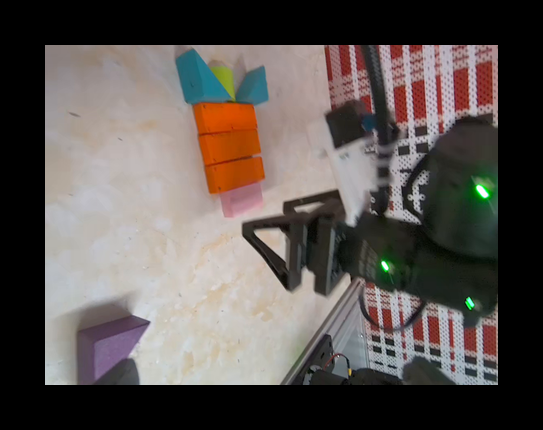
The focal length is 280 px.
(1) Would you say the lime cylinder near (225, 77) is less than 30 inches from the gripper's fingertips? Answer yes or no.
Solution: Yes.
